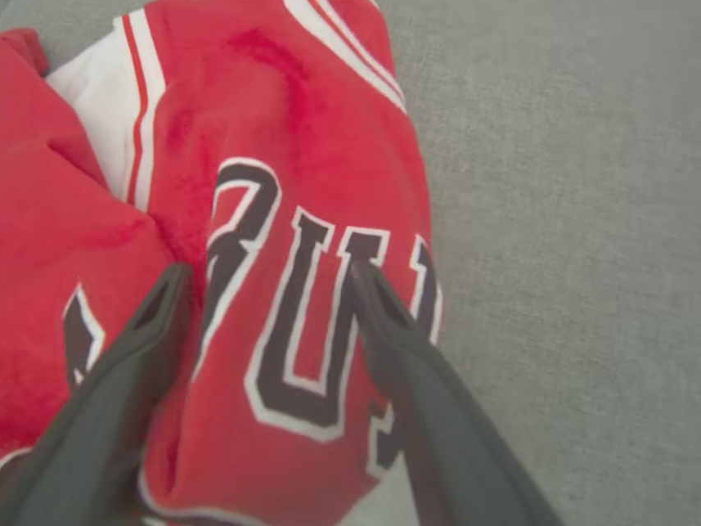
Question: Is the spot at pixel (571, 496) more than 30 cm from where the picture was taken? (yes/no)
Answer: No

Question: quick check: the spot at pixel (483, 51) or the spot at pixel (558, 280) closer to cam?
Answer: spot at pixel (558, 280)

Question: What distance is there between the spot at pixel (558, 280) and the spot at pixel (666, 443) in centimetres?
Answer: 6.9

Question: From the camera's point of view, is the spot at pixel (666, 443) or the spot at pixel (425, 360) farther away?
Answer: spot at pixel (666, 443)

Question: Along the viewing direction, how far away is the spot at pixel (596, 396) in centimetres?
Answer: 16.3

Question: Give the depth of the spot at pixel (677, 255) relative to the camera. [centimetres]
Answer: 18.8

